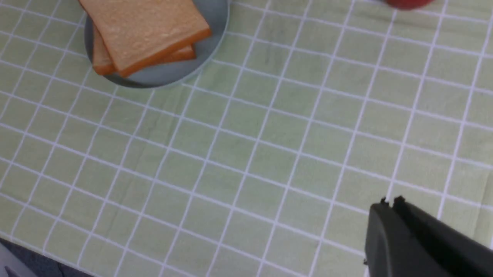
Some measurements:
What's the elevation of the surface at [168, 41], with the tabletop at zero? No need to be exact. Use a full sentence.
The surface at [168, 41] is 36 millimeters above the tabletop.
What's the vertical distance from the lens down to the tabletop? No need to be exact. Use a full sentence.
The lens's height over the tabletop is 362 millimeters.
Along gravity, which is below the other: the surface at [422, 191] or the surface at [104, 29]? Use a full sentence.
The one that's lower is the surface at [422, 191].
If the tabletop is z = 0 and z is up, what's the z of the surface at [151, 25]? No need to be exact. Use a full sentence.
The surface at [151, 25] is 38 millimeters above the tabletop.
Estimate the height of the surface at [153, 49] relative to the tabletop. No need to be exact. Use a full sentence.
Measured up from the tabletop, the surface at [153, 49] is at 39 millimeters.
